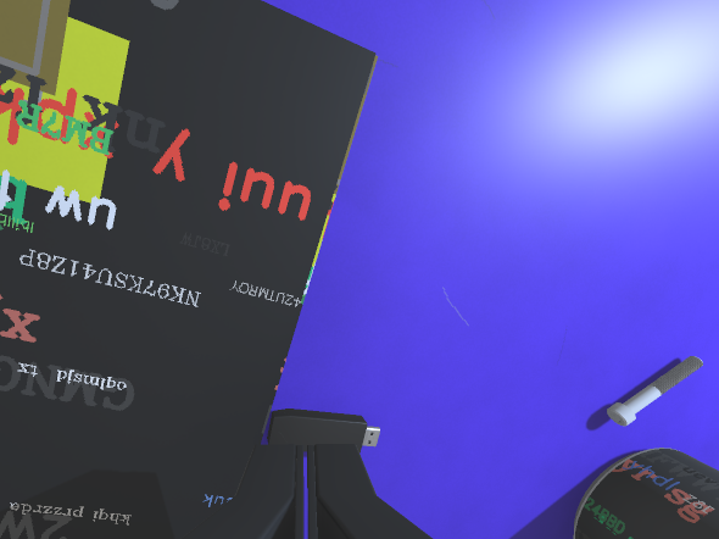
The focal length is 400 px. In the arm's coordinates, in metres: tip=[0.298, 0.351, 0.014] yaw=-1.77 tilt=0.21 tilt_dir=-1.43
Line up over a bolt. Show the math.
Bolt: pixel (652, 390)
Spot straight below the gripper: (276, 392)
Offset right in the picture ≈ 0.167 m
Offset up in the picture ≈ -0.012 m
Picture right, in the arm's axes = (cos(yaw), sin(yaw)) = (cos(-1.77), sin(-1.77)) = (-0.198, -0.980)
Picture up, in the arm's axes = (-sin(yaw), cos(yaw)) = (0.980, -0.198)
Move = offset right · picture right + offset up · picture up = 0.167 · (-0.198, -0.980) + (-0.012) · (0.980, -0.198) = (-0.045, -0.161) m
Goal = tip + move = (0.298, 0.351) + (-0.045, -0.161) = (0.253, 0.190) m
Distance to move = √((-0.045)² + (-0.161)²) = 0.167 m
Lined up already (within 0.02 m)? 0.167 ≥ 0.02, so no
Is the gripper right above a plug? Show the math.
Plug: pixel (319, 428)
Spot straight below the gripper: (276, 392)
Offset right in the picture ≈ 0.015 m
Offset up in the picture ≈ -0.012 m
Picture right, in the arm's axes = (cos(yaw), sin(yaw)) = (cos(-1.77), sin(-1.77)) = (-0.198, -0.980)
Picture up, in the arm's axes = (-sin(yaw), cos(yaw)) = (0.980, -0.198)
Move = offset right · picture right + offset up · picture up = 0.015 · (-0.198, -0.980) + (-0.012) · (0.980, -0.198) = (-0.015, -0.012) m
Goal = tip + move = (0.298, 0.351) + (-0.015, -0.012) = (0.283, 0.339) m
Distance to move = √((-0.015)² + (-0.012)²) = 0.019 m
Lined up (within 0.02 m)? 0.019 < 0.02, so yes
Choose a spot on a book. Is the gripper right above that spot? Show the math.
Book: pixel (77, 290)
Spot straight below the gripper: (276, 392)
Offset right in the picture ≈ -0.053 m
Offset up in the picture ≈ 0.045 m
Picture right, in the arm's axes = (cos(yaw), sin(yaw)) = (cos(-1.77), sin(-1.77)) = (-0.198, -0.980)
Picture up, in the arm's axes = (-sin(yaw), cos(yaw)) = (0.980, -0.198)
Move = offset right · picture right + offset up · picture up = -0.053 · (-0.198, -0.980) + 0.045 · (0.980, -0.198) = (0.055, 0.043) m
Goal = tip + move = (0.298, 0.351) + (0.055, 0.043) = (0.353, 0.394) m
Distance to move = √(0.055² + 0.043²) = 0.070 m
Lined up (within 0.02 m)? 0.070 ≥ 0.02, so no
